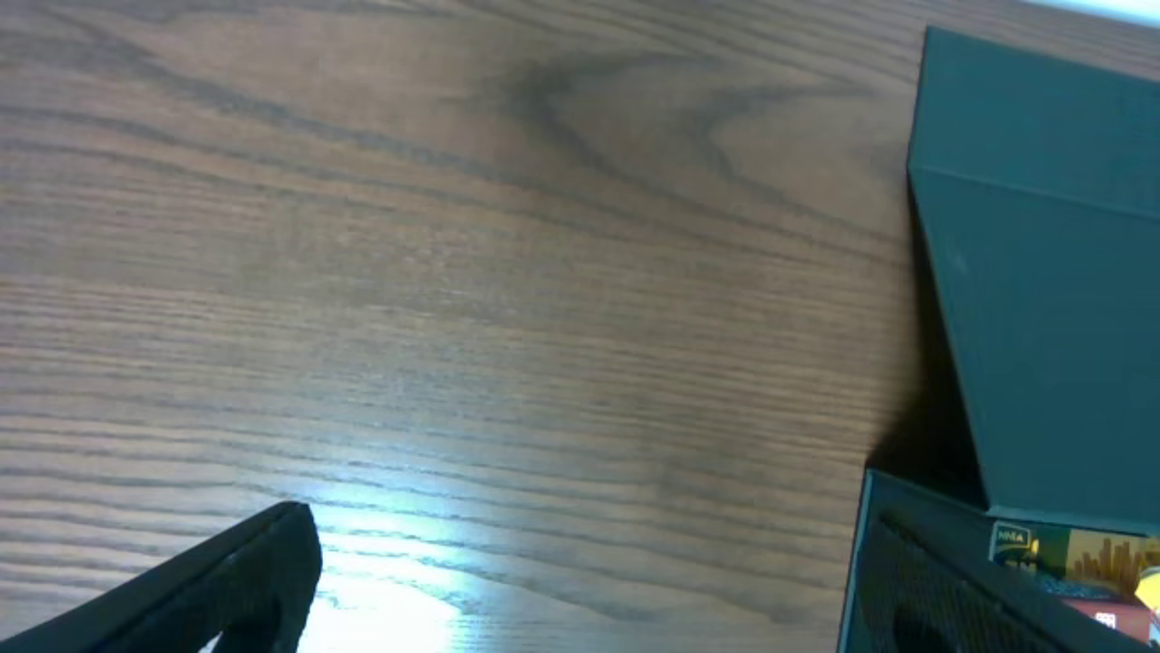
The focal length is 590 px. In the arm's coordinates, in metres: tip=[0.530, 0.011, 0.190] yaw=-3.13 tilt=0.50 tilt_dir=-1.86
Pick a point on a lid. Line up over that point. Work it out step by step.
Lid: pixel (1037, 126)
Spot straight below the gripper: (517, 404)
Gap right in the image ≈ 0.289 m
Gap up in the image ≈ 0.157 m
Image right, in the arm's axes = (cos(yaw), sin(yaw)) = (cos(-3.13), sin(-3.13)) = (-1.000, -0.012)
Image up, in the arm's axes = (-sin(yaw), cos(yaw)) = (0.012, -1.000)
Move = gap right × image right + gap up × image up = 0.289 × (-1.000, -0.012) + 0.157 × (0.012, -1.000) = (-0.287, -0.160) m
New position = tip + move = (0.530, 0.011) + (-0.287, -0.160) = (0.243, -0.149) m
Distance to move = √((-0.287)² + (-0.160)²) = 0.329 m
Already lined up (within 0.02 m)? 0.329 ≥ 0.02, so no
